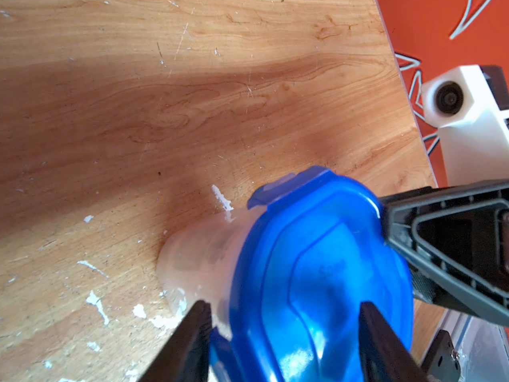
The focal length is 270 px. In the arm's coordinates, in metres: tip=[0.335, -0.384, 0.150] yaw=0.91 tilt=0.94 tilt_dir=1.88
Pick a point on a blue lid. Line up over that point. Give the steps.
Blue lid: at (318, 263)
Where the gripper would land: (289, 315)
Gap right in the image ≈ 0.005 m
Gap up in the image ≈ 0.016 m
Image right, in the arm's axes = (cos(yaw), sin(yaw)) = (cos(0.91), sin(0.91)) = (0.614, 0.790)
Image up, in the arm's axes = (-sin(yaw), cos(yaw)) = (-0.790, 0.614)
Move = gap right · image right + gap up · image up = 0.005 · (0.614, 0.790) + 0.016 · (-0.790, 0.614) = (-0.010, 0.014) m
New position = tip + move = (0.335, -0.384) + (-0.010, 0.014) = (0.325, -0.370) m
Distance to move = √((-0.010)² + 0.014²) = 0.017 m
Lined up already (within 0.02 m)? 0.017 < 0.02, so yes
